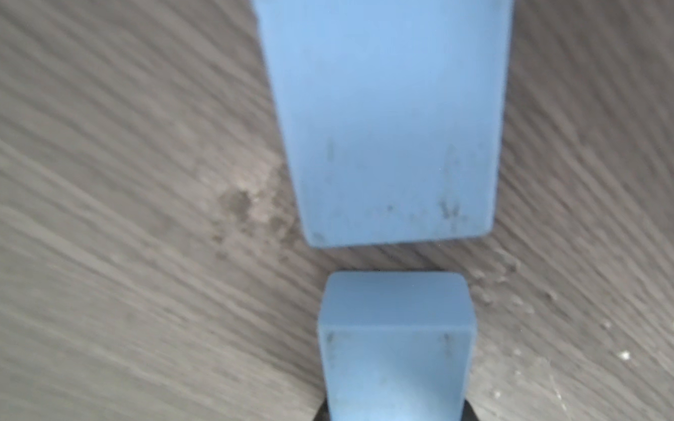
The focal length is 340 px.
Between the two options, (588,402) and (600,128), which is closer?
(600,128)

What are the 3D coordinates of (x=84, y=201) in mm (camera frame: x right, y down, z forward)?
(-46, -1, 71)

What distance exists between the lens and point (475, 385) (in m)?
0.085

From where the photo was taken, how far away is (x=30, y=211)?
2.90 inches

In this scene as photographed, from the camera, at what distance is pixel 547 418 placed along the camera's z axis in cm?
8.9

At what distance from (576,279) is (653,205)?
0.066 ft

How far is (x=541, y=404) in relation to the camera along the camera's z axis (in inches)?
3.42

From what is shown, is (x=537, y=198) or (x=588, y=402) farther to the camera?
(x=588, y=402)

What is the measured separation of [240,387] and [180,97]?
0.069 m

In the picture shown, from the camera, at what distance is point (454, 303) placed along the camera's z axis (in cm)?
6.2

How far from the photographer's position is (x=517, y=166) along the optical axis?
5.8 centimetres

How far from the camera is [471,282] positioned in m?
0.071

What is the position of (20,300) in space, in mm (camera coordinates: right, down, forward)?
(-68, 19, 84)

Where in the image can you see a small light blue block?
(397,389)

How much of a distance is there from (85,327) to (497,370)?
0.331 ft

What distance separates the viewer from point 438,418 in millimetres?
68
